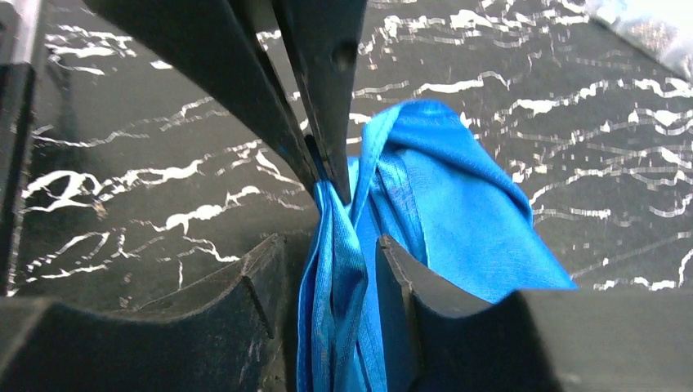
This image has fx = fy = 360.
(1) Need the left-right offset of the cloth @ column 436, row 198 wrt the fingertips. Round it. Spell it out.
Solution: right six centimetres
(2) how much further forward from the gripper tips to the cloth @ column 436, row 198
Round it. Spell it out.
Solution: four centimetres
